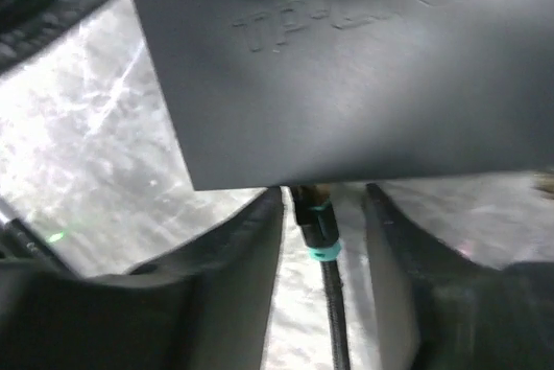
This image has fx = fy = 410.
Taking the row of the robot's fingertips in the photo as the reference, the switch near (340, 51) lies above it.
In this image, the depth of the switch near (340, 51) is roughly 11.1 centimeters.
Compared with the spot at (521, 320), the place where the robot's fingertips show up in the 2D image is higher.
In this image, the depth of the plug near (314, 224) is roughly 14.4 centimeters.
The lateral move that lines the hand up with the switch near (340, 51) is 0.6 centimeters to the right.
